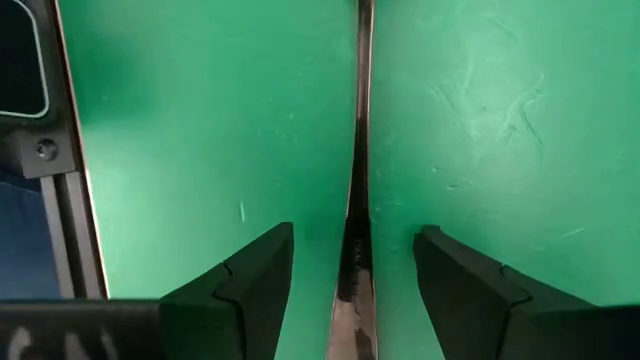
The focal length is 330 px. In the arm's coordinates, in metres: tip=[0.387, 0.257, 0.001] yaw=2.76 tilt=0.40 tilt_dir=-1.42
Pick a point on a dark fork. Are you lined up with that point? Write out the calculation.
Dark fork: at (356, 200)
Where the gripper would land: (356, 236)
Offset right in the image ≈ 0.001 m
Offset up in the image ≈ 0.012 m
Image right, in the arm's axes = (cos(yaw), sin(yaw)) = (cos(2.76), sin(2.76)) = (-0.928, 0.372)
Image up, in the arm's axes = (-sin(yaw), cos(yaw)) = (-0.372, -0.928)
Move = offset right × image right + offset up × image up = 0.001 × (-0.928, 0.372) + 0.012 × (-0.372, -0.928) = (-0.005, -0.011) m
Goal = tip + move = (0.387, 0.257) + (-0.005, -0.011) = (0.382, 0.246) m
Length of the move = √((-0.005)² + (-0.011)²) = 0.012 m
Lined up (within 0.02 m)? 0.012 < 0.02, so yes
